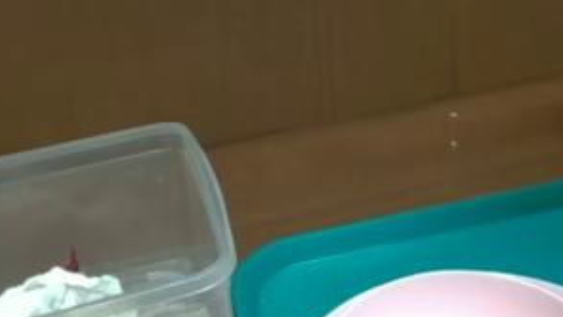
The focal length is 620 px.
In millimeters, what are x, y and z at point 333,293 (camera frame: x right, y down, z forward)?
(33, 85, 385)

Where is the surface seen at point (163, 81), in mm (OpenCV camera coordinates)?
(-108, -70, 583)

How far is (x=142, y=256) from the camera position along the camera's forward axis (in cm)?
41.9

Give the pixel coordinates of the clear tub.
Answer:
[195,241]

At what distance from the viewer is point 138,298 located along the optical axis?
240mm

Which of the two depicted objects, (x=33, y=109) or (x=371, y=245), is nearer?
(x=371, y=245)

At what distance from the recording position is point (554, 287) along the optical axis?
33.5 centimetres

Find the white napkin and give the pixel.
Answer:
(16, 312)

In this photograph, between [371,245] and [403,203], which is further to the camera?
[403,203]

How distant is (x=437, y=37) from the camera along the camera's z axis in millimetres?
625

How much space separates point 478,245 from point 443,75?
27.3 centimetres

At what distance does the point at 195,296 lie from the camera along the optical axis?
0.799ft

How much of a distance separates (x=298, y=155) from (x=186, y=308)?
0.339 meters

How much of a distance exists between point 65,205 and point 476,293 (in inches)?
9.80

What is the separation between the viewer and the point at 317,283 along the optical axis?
1.298 ft

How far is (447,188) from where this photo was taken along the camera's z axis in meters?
0.489

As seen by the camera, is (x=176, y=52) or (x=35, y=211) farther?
(x=176, y=52)

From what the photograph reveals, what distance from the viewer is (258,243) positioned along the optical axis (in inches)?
17.84

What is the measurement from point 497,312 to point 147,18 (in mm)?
396
